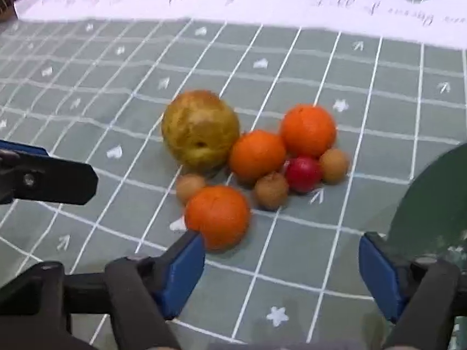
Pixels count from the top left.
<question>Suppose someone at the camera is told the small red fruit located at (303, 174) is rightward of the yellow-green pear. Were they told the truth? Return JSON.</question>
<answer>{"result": "yes"}</answer>
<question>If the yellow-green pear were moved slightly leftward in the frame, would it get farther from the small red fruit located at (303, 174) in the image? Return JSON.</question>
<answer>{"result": "yes"}</answer>
